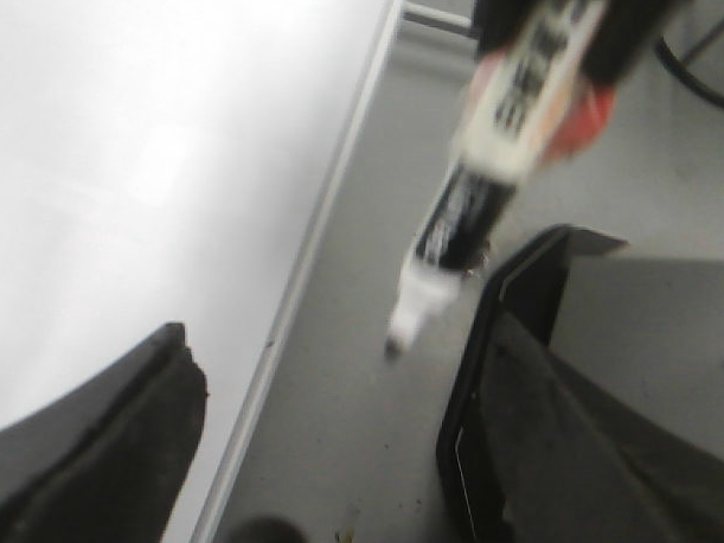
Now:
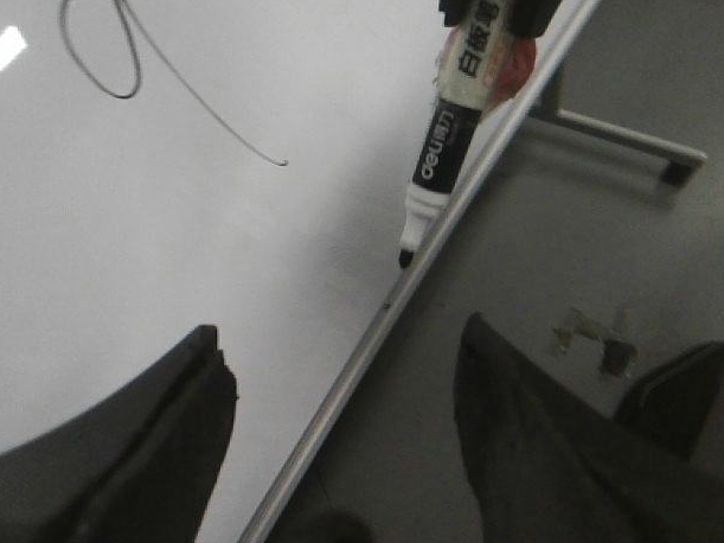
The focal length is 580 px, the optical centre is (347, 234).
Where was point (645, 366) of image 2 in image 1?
[495, 253]
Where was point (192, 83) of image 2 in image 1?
out of view
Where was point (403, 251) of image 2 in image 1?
moved
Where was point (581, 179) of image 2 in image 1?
[424, 74]
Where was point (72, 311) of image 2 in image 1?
out of view
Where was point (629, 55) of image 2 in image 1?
out of view
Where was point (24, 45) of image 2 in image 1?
out of view
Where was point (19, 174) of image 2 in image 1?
out of view
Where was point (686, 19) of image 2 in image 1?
out of view
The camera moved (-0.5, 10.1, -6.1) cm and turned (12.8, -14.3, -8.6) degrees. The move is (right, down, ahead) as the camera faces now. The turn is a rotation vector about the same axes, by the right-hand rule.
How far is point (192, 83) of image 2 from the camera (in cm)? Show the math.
Match in image 1: out of view, so can't triangulate
Depth by eye ≈ 33.5 cm
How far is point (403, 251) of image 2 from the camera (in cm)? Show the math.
Match in image 1: it moved, so can't triangulate
Depth by eye ≈ 20.0 cm
